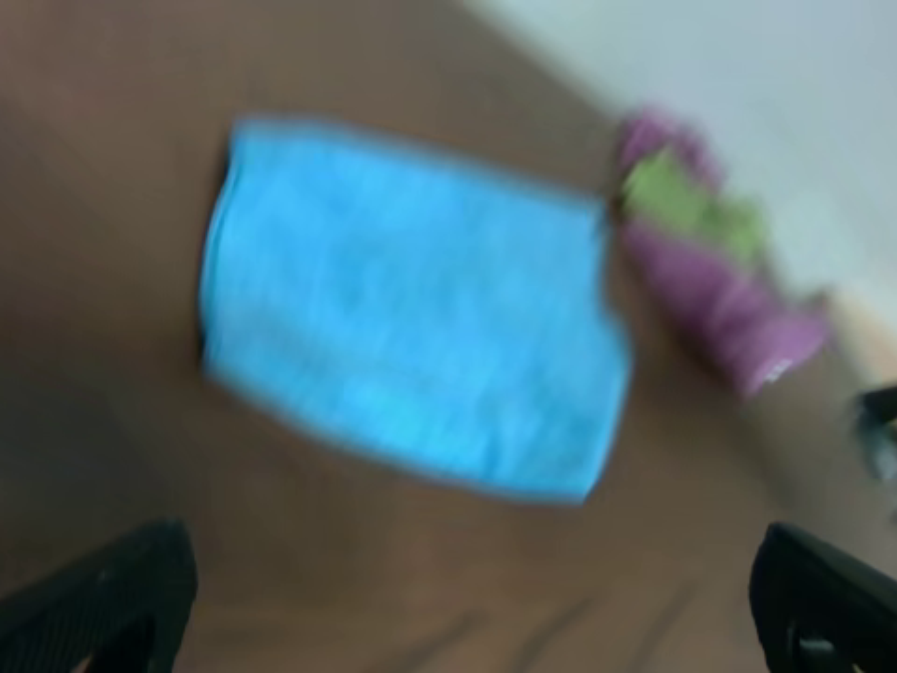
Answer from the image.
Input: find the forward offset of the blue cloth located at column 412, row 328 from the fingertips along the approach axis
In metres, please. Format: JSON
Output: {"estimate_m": 0.199}
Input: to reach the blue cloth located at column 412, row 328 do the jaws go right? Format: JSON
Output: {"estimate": false}
